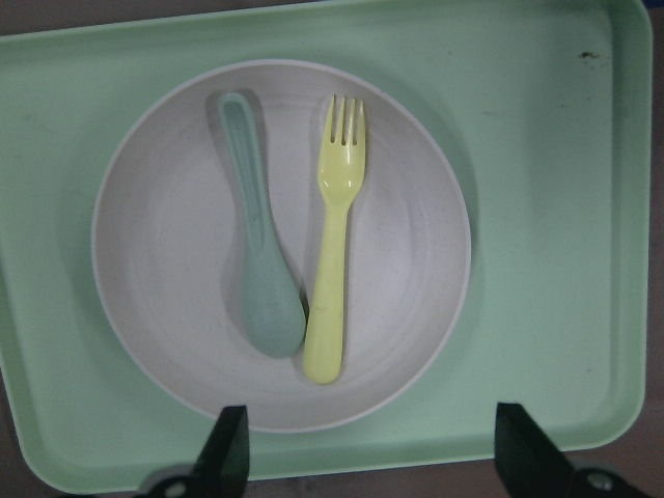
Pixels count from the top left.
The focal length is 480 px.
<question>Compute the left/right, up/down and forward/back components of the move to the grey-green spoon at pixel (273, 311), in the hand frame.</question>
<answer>Left by 4.7cm, up by 1.1cm, forward by 11.4cm</answer>
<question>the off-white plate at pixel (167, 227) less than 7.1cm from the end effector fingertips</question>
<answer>No</answer>
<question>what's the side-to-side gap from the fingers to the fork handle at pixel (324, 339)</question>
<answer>Left by 1.9cm</answer>
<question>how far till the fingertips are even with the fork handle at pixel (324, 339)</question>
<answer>11.2cm</answer>
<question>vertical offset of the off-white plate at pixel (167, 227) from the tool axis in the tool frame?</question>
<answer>Up by 5.9cm</answer>
